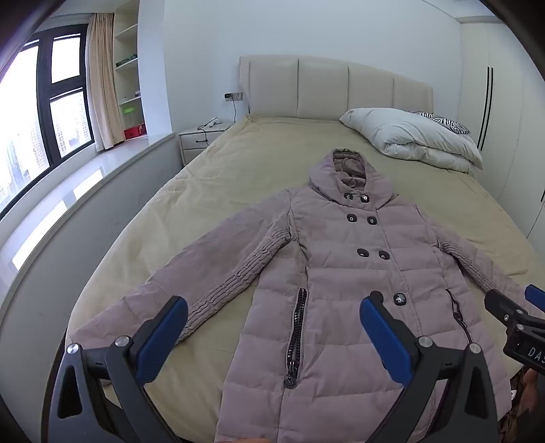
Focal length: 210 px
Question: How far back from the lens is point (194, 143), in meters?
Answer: 1.690 m or so.

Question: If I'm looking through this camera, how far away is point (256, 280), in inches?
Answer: Estimated at 13.7 in.

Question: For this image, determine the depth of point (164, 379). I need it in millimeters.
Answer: About 208 mm from the camera.

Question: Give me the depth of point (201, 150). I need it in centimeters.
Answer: It's about 172.8 cm away.

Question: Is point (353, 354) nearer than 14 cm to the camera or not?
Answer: No

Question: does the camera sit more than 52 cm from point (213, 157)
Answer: Yes

